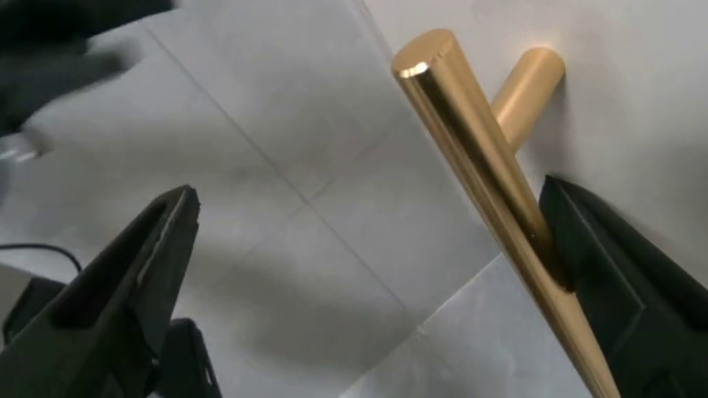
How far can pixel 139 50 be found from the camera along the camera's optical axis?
19.96 inches

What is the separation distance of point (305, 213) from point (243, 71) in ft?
0.756

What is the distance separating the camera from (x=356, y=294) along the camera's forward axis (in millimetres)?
789

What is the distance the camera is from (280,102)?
23.22 inches

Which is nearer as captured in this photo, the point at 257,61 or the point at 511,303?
the point at 257,61

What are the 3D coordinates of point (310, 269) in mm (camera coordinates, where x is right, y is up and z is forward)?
(-73, -117, 733)

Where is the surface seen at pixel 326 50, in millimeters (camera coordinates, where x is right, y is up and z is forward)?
(-36, 192, 578)

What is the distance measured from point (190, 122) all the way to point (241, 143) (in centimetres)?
7.0

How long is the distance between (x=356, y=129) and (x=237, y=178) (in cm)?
18.4

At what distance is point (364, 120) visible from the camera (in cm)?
63.9

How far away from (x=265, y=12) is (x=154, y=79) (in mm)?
157

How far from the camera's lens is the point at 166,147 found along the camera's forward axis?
0.568 m

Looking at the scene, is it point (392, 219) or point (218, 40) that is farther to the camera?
point (392, 219)

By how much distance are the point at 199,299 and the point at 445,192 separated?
434 mm

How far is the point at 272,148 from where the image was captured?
61.6 centimetres

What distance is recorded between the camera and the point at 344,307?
2.608ft

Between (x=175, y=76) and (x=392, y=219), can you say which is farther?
(x=392, y=219)

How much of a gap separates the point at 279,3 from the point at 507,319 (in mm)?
636

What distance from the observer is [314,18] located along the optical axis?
1.820 ft

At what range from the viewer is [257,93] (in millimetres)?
574

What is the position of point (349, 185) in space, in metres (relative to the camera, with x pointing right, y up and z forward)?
(-0.007, 0.021, 0.683)
